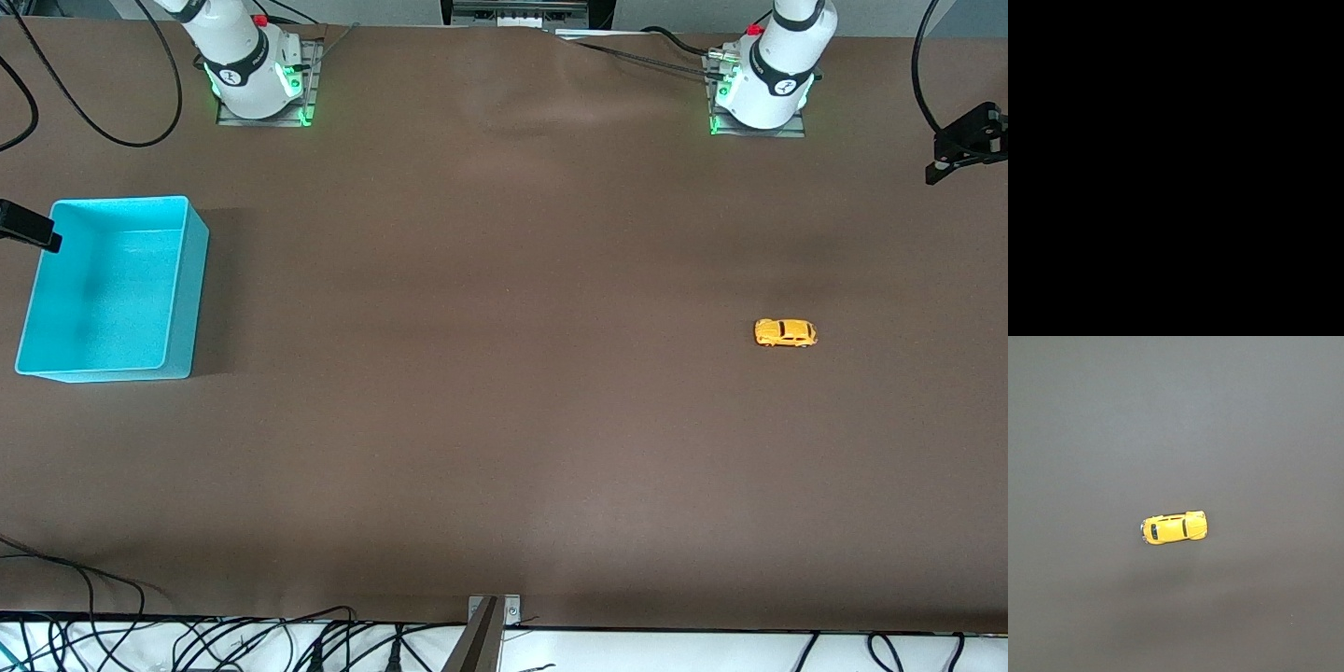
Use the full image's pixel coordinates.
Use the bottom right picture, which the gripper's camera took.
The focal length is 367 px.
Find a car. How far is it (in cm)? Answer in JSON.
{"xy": [1174, 528], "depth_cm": 59.6}
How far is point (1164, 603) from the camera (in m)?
0.650
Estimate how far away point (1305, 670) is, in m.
0.686
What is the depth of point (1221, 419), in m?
0.601
